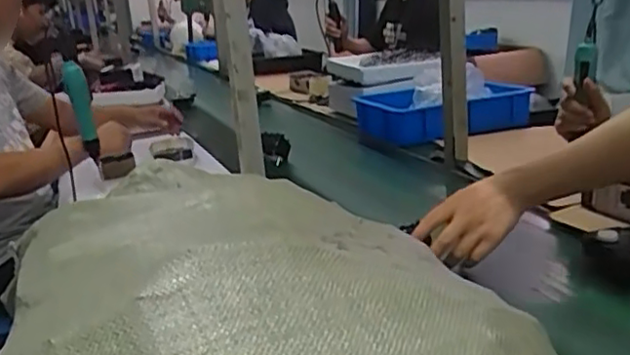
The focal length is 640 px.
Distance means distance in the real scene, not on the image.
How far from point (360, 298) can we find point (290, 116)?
90.57 inches

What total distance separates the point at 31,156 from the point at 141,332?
144.4 centimetres

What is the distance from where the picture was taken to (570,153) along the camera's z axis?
1.015 meters

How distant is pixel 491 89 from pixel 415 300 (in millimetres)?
1644

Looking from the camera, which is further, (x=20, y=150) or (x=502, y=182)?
(x=20, y=150)

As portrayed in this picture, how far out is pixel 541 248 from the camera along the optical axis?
3.420ft

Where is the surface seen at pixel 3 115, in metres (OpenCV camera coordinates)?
(-0.880, -0.175, 1.814)

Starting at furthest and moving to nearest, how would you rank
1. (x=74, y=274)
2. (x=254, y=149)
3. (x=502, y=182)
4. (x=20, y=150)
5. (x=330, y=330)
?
(x=20, y=150)
(x=254, y=149)
(x=502, y=182)
(x=74, y=274)
(x=330, y=330)

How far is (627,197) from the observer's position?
108.9cm

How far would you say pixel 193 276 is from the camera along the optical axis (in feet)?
1.617

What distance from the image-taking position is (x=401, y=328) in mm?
468

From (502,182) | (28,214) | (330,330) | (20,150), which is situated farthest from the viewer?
(20,150)

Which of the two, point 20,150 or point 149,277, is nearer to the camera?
point 149,277

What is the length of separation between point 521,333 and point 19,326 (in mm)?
474

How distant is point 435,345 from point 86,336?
0.251 metres

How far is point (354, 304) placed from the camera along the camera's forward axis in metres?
0.482

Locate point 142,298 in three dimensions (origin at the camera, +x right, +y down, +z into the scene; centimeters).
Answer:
(-12.6, 8.9, 46.9)

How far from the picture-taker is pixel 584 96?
4.867ft

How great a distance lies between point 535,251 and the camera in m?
1.040

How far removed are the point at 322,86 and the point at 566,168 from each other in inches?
71.49

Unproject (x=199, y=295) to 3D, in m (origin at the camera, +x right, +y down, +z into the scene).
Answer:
(-0.086, 0.089, 0.480)

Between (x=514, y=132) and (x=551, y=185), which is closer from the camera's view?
(x=551, y=185)

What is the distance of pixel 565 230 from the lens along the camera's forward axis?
1.061 meters
